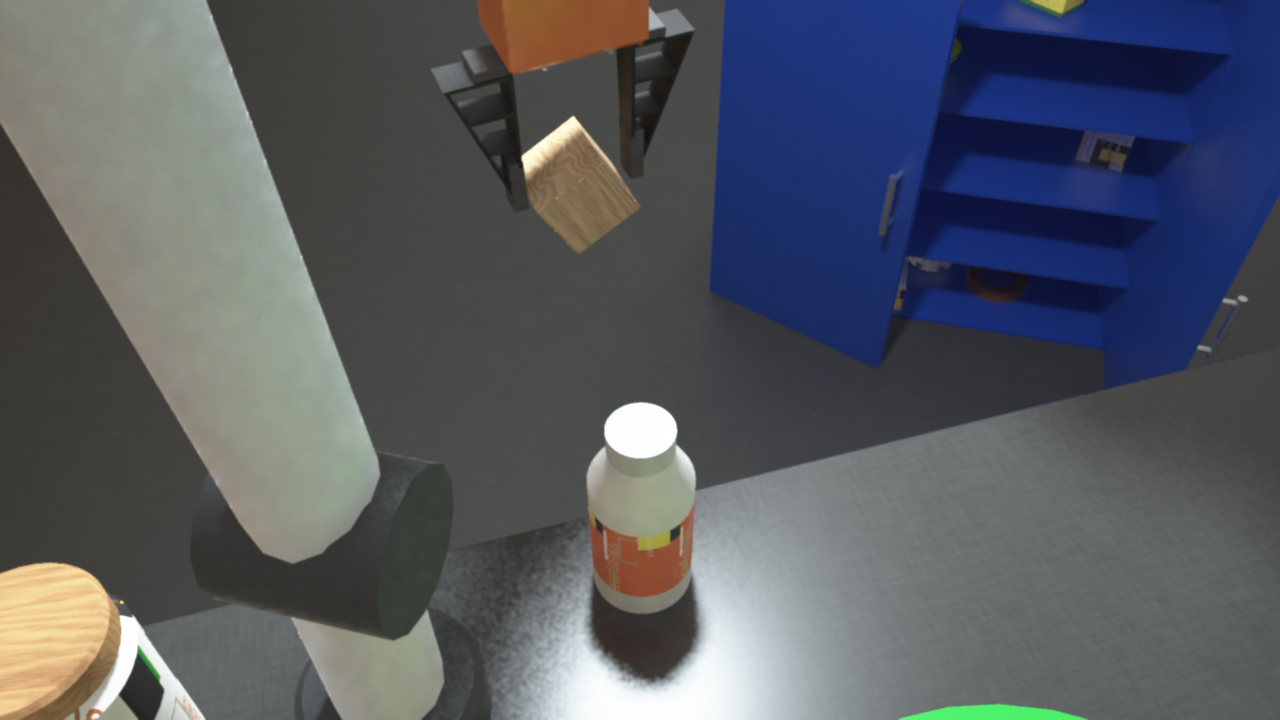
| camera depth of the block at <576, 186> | 54.7cm |
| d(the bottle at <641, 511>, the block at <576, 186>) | 19.9cm |
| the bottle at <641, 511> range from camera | 43.0cm |
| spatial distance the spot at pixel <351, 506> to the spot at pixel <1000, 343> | 165.7cm |
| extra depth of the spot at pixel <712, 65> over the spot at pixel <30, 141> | 228.6cm |
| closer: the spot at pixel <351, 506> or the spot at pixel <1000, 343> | the spot at pixel <351, 506> |
